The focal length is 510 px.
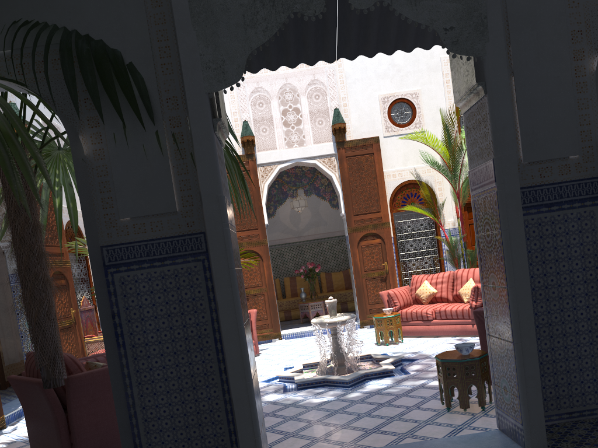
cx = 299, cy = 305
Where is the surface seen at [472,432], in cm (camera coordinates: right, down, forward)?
(90, 66, 265)

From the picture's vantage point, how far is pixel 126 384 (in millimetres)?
2334

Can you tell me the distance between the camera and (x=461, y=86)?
2163 millimetres

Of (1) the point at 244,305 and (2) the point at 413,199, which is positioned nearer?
(1) the point at 244,305

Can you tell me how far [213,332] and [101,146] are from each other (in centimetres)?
96

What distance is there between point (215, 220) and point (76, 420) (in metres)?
1.67

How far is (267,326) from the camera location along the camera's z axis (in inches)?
272

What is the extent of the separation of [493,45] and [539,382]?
135 centimetres

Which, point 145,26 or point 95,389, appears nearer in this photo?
point 145,26

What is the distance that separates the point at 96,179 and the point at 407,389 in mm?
2469

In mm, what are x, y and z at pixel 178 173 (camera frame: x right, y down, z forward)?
(-535, -583, 2270)

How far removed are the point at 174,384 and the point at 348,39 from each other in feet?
6.84

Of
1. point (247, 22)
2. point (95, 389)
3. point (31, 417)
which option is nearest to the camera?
point (247, 22)

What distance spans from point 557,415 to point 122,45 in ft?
8.44

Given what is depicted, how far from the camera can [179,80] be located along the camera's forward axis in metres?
2.24

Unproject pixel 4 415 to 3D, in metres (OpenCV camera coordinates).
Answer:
(-2.44, 0.92, 4.24)

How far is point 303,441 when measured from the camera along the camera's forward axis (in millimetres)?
2910

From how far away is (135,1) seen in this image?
221 centimetres

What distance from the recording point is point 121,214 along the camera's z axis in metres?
2.27

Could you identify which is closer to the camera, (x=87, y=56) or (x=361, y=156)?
(x=87, y=56)

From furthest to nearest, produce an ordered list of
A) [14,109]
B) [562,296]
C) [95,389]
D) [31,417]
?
1. [14,109]
2. [31,417]
3. [95,389]
4. [562,296]

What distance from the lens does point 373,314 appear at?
6.94 m

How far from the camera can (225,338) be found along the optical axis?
2.04 metres
